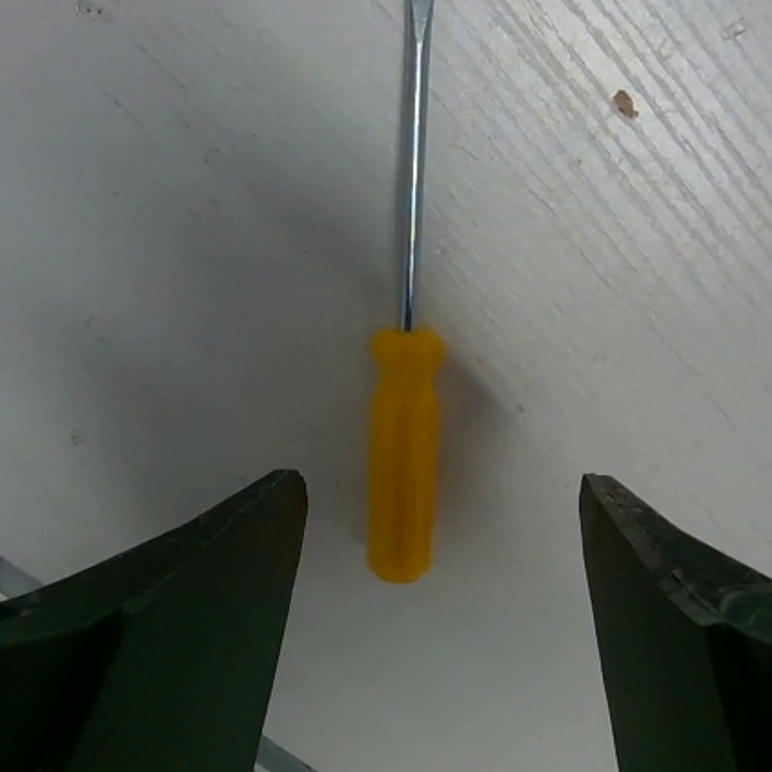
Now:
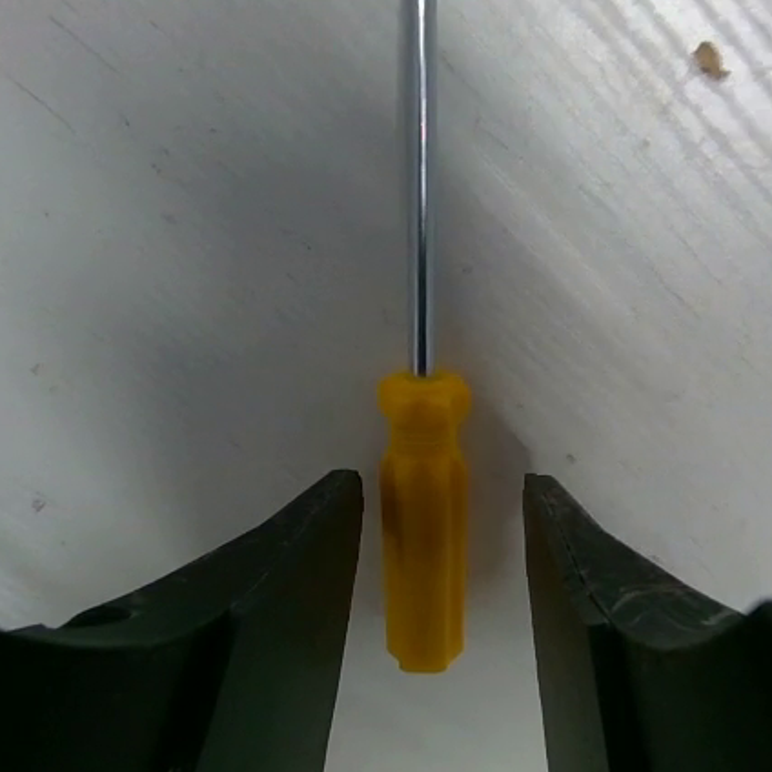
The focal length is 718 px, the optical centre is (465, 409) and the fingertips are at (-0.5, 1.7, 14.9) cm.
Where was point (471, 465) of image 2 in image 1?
[442, 408]
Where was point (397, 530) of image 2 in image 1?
[381, 459]
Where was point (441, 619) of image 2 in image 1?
[414, 536]
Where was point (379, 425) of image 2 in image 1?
[369, 371]
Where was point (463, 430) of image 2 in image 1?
[437, 377]
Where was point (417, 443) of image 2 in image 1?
[403, 383]
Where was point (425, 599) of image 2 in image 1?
[401, 518]
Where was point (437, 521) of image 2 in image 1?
[415, 451]
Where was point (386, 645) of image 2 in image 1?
[366, 560]
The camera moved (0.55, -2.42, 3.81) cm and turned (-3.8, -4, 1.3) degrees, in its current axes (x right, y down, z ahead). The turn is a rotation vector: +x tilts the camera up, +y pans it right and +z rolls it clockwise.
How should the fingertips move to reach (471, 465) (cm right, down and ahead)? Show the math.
Same point in image 1: (442, 408)
Lens distortion: small
Without the rotation = (442, 408) rotated by (3.8, 4, -1.3) degrees = (492, 360)
Parallax in y = 360 - 465 = -105 px
Pixels from centre = 360 - 409 = -49 px
Depth = (focal length * move down - pixels from centre * move ahead) / parallax = (718 * (-2.42) - (-49) * 3.81) / (-105) = (-1737.56 - (-186.69)) / (-105) = -1550.87 / (-105) = 14.8 cm
Right of the camera = (x - centre x) * depth / focal length = (471 - 465) * 14.8 / 718 = 0.1 cm
Down from the camera = (y - centre y) * depth / focal length = (465 - 409) * 14.8 / 718 = 1.2 cm
Offset = (right, down, depth) - fingertips = (0.1, 1.2, 14.8) - (-0.5, 1.7, 14.9) = (0.6, -0.5, -0.1) cm
Would closing now pinch that exact spot? yes
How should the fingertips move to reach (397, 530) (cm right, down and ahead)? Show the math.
Same point in image 1: (381, 459)
Lens distortion: small
Without the rotation = (381, 459) rotated by (3.8, 4, -1.3) degrees = (432, 412)
Parallax in y = 412 - 530 = -118 px
Pixels from centre = 412 - 409 = 3 px
Depth = (focal length * move down - pixels from centre * move ahead) / parallax = (718 * (-2.42) - 3 * 3.81) / (-118) = (-1737.56 - 11.43) / (-118) = -1748.99 / (-118) = 14.8 cm
Right of the camera = (x - centre x) * depth / focal length = (397 - 465) * 14.8 / 718 = -1.4 cm
Down from the camera = (y - centre y) * depth / focal length = (530 - 409) * 14.8 / 718 = 2.5 cm
Offset = (right, down, depth) - fingertips = (-1.4, 2.5, 14.8) - (-0.5, 1.7, 14.9) = (-0.9, 0.8, -0.1) cm
Would closing now pinch that exact spot? yes
